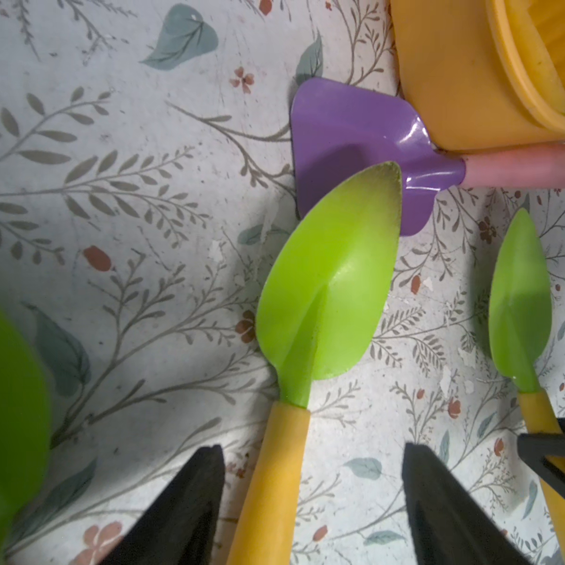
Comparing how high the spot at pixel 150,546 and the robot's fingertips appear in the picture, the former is lower.
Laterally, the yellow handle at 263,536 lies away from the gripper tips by 1.6 centimetres left.
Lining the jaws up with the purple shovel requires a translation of 2.4 centimetres right and 8.1 centimetres up.
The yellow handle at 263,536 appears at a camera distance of 11.6 centimetres.
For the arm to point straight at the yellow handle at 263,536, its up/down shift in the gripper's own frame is 4.3 centimetres down.
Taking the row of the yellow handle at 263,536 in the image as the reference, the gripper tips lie above it.
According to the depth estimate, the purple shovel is 16.4 centimetres from the camera.
